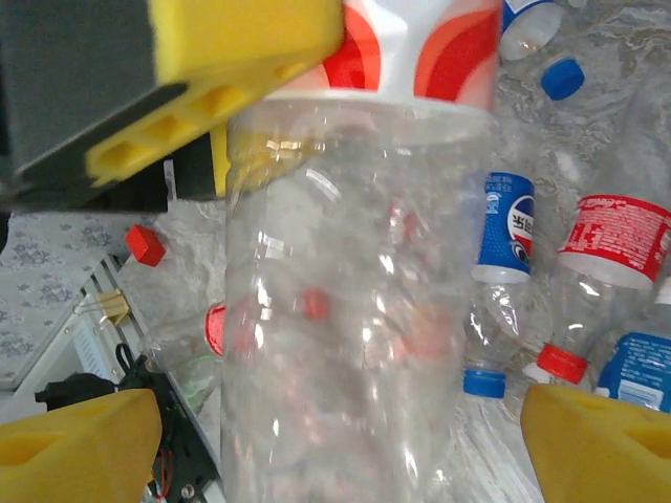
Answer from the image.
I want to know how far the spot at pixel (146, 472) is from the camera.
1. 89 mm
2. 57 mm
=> 1.
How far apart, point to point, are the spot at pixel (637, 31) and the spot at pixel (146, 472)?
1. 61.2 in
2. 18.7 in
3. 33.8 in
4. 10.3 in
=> 2.
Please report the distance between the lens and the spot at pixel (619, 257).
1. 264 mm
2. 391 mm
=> 1.
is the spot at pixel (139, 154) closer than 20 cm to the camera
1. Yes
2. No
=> 1.
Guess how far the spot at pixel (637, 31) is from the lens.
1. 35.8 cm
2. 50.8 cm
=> 1.
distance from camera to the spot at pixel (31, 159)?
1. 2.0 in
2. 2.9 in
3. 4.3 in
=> 2.
